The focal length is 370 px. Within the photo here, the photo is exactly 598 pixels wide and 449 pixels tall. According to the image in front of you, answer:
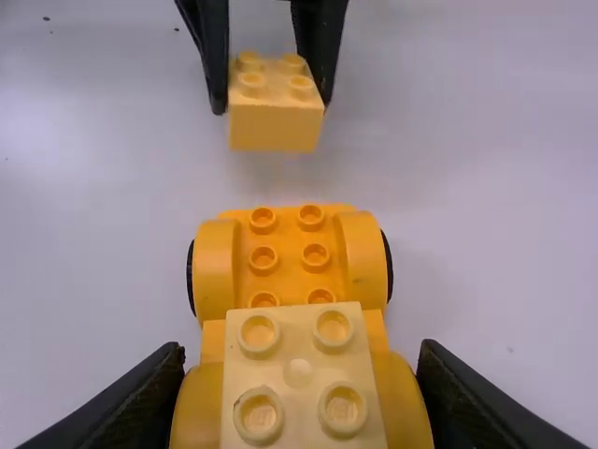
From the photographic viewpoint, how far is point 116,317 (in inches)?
5.00

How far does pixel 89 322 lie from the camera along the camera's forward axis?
12.6 cm

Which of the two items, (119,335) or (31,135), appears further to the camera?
(31,135)

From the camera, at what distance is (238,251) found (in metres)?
0.115

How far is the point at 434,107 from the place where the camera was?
7.87 inches

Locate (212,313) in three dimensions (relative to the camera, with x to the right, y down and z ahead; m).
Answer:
(-0.025, 0.024, 0.104)

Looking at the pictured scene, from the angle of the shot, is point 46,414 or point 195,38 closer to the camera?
point 46,414

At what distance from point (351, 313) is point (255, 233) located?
5.0 cm

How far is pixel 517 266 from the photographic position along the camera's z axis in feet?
0.449

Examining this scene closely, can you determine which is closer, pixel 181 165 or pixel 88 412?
pixel 88 412

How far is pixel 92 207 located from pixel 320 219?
104mm

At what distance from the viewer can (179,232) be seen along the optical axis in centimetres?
15.0

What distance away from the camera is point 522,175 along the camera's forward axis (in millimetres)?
166

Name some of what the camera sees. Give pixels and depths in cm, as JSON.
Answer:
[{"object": "pale yellow block", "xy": [297, 375], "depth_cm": 7.6}]

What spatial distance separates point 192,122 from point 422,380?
0.167 metres

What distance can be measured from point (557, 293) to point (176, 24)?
0.953 ft

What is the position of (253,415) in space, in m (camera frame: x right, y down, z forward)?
(-0.009, 0.037, 0.072)

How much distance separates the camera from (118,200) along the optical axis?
0.162m
